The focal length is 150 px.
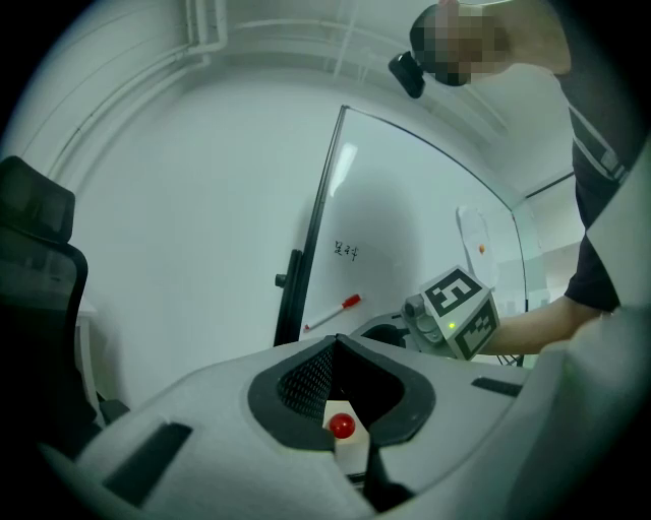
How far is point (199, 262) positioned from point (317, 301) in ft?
0.74

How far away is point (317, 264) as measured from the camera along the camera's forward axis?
27.6 cm

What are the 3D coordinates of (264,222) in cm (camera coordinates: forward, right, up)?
(27.1, -12.1, 6.9)

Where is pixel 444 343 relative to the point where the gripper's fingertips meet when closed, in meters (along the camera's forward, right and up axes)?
(0.016, 0.111, -0.034)

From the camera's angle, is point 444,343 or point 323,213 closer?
point 444,343

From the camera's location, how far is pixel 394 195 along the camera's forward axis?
1.159 ft

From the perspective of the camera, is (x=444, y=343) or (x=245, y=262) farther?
(x=245, y=262)

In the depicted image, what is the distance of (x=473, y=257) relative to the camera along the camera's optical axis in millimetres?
383

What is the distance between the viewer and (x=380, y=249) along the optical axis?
31.1 cm

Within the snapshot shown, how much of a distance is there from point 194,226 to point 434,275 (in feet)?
1.76

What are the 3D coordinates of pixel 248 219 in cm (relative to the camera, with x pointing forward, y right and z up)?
(26.6, -15.2, 7.6)

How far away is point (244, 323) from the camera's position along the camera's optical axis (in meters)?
0.23

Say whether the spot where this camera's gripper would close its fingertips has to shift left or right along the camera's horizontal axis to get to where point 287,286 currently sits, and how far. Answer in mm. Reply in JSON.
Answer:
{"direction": "left", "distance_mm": 78}

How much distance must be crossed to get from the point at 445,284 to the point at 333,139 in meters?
0.43

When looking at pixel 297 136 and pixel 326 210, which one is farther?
pixel 297 136

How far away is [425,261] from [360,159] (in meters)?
0.30

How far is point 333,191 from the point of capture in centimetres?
31.6

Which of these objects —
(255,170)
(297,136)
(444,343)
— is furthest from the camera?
(297,136)

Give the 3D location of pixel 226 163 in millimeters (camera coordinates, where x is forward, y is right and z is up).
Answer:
(279, -236, 222)

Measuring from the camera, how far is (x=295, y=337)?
240 mm

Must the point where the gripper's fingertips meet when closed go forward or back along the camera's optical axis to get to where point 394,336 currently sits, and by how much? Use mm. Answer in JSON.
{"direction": "forward", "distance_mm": 73}

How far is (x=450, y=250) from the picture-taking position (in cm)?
36.3

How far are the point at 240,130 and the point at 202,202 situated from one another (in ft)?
0.78

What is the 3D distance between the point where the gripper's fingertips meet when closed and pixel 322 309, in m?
0.16

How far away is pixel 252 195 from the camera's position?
27.7cm

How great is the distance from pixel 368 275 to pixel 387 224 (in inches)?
4.96

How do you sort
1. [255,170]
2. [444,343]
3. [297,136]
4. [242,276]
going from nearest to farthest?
[444,343] < [242,276] < [255,170] < [297,136]
